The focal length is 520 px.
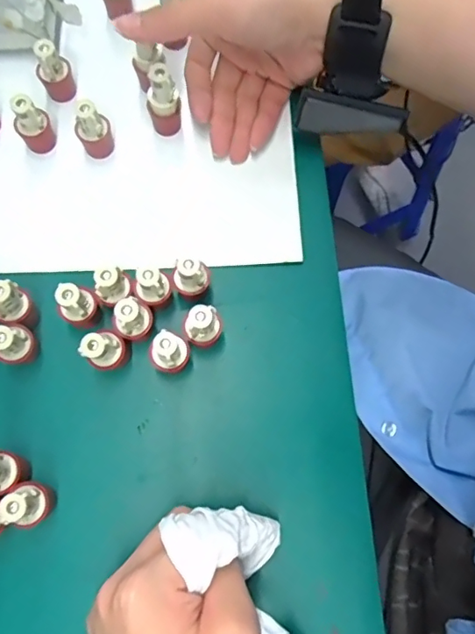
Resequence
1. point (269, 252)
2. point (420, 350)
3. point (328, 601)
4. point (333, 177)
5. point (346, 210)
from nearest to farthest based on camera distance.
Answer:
point (328, 601)
point (269, 252)
point (420, 350)
point (333, 177)
point (346, 210)

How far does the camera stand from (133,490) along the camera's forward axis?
0.314 meters

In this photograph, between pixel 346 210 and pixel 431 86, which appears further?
pixel 346 210

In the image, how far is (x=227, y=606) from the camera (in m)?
0.232

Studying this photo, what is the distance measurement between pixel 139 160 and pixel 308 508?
262mm

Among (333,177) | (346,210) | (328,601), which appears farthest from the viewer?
(346,210)

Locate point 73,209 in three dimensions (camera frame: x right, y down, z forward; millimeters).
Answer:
(-116, -76, 366)

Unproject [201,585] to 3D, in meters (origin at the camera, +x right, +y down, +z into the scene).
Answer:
(-0.017, 0.123, 0.238)

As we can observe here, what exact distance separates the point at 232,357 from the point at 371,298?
0.544 feet

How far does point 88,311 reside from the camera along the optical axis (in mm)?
317

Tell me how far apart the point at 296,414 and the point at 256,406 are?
0.026m

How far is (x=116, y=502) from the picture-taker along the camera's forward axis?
312 mm

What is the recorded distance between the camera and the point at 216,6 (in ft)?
1.003

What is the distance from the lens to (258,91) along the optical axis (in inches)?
14.35

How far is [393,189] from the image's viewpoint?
3.653ft

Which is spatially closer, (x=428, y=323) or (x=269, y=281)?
(x=269, y=281)

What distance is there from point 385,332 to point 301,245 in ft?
0.410

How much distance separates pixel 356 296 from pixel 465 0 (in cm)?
22.7

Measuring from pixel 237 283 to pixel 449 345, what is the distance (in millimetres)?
194

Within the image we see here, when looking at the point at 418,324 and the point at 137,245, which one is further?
the point at 418,324

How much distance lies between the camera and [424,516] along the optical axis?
0.401m

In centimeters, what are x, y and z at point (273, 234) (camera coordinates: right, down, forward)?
(2.5, -5.6, 35.3)

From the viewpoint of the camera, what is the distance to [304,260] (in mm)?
346
